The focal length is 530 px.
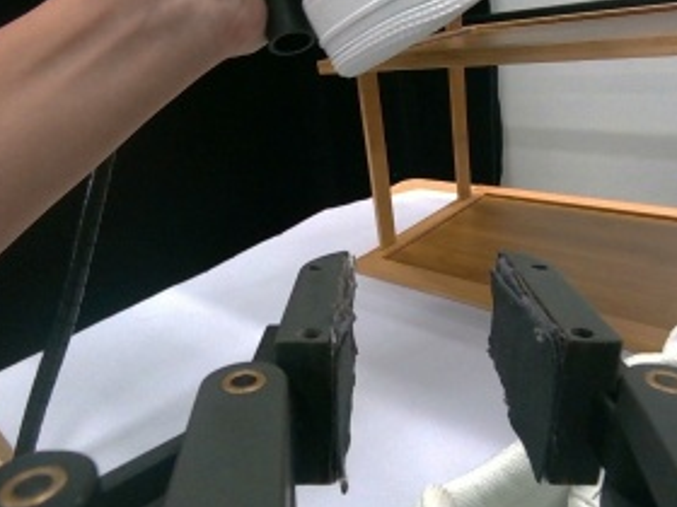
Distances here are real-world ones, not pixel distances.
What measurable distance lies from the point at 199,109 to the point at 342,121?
1.521 feet

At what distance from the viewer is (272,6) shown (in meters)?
0.252

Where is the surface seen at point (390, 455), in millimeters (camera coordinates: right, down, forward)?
(30, 114, 293)

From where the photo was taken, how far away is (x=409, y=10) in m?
0.209

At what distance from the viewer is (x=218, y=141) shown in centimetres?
137.3

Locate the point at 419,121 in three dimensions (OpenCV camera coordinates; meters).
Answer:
(0.272, -0.438, 1.742)

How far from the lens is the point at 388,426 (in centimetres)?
31.3

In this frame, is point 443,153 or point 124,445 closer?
point 124,445

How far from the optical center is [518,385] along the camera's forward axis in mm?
88

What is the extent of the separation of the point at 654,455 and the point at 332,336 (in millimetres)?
43

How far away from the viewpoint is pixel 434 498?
5.55 inches

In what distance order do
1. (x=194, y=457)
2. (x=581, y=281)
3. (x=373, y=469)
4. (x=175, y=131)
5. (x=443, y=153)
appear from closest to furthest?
(x=194, y=457) < (x=373, y=469) < (x=581, y=281) < (x=175, y=131) < (x=443, y=153)

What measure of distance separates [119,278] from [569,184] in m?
1.585

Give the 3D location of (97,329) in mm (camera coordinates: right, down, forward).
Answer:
(-217, 69, 491)

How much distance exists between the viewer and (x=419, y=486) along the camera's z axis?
269 mm

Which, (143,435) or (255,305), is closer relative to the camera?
(143,435)

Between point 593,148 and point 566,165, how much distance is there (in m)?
0.118

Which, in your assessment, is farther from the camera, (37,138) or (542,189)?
(542,189)

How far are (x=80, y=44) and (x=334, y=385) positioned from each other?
0.688 feet

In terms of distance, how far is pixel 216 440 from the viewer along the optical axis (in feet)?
0.195

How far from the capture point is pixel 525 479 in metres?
0.175

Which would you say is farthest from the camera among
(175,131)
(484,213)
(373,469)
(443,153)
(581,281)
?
(443,153)

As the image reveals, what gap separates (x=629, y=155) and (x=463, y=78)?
4.968 feet
